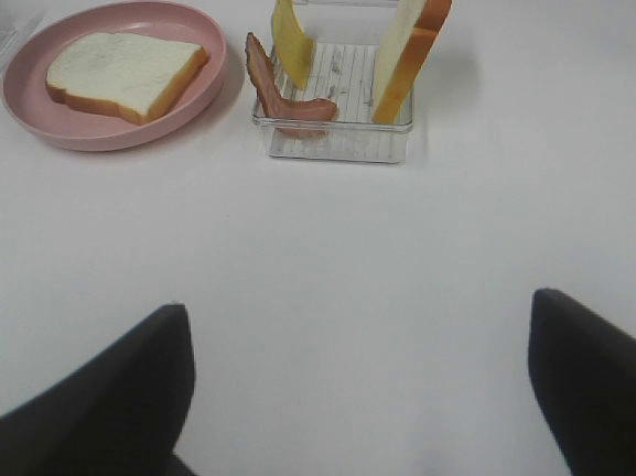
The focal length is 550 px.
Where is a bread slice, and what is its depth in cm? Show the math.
Position in the image: (130, 76)
Opposite edges: (50, 65), (185, 87)
Span in the image = sqrt((185 - 50)**2 + (87 - 65)**2) = 137 px
True span ~ 12.9 cm
Depth = focal length * true span / span in the image = 550 * 12.9 / 137 = 51.8 cm
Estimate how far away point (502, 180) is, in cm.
46.5
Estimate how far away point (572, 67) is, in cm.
56.1
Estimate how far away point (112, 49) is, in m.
0.544
